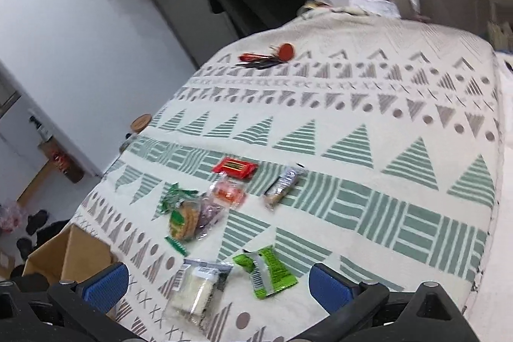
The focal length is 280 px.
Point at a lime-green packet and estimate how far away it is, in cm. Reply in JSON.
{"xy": [265, 272], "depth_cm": 25.7}
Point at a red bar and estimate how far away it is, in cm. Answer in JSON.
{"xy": [235, 167], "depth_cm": 39.9}
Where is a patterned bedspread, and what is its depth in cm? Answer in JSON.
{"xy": [362, 189], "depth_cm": 28.2}
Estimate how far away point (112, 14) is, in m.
1.28
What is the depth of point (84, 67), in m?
1.29
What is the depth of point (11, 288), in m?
0.07
